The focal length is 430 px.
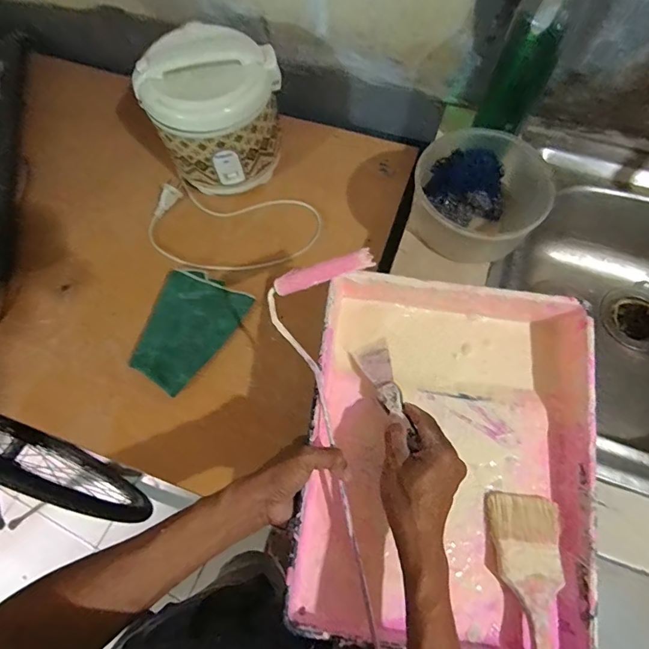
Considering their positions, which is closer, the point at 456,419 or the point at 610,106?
the point at 456,419

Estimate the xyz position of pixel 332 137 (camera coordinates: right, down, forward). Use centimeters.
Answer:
(1.5, -34.9, 80.2)

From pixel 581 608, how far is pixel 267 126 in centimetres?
69.7

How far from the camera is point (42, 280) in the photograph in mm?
690

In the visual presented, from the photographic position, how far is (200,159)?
641 millimetres

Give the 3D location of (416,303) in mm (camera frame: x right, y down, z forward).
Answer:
(107, -24, 503)

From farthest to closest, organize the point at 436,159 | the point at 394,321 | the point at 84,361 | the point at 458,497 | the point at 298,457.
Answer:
the point at 84,361, the point at 436,159, the point at 394,321, the point at 458,497, the point at 298,457

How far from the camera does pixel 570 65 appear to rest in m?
0.58

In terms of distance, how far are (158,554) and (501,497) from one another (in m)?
0.33

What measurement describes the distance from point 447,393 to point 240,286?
35.8 cm

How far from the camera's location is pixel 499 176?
0.61 m

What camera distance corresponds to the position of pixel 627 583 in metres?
1.05

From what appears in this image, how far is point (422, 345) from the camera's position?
0.50 metres

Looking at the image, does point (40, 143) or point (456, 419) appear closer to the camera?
point (456, 419)

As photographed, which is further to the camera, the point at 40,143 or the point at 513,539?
the point at 40,143

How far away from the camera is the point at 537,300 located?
464mm

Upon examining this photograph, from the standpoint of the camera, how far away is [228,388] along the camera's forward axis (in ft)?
2.02

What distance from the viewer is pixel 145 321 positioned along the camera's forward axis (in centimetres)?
66.4

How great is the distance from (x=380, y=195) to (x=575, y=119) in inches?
12.19

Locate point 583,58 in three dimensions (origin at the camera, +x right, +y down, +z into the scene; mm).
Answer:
(345, -355, 572)

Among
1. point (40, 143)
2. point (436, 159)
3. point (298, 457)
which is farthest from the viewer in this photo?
point (40, 143)

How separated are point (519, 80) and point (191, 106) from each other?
1.416ft

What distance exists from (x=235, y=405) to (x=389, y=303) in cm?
26.6
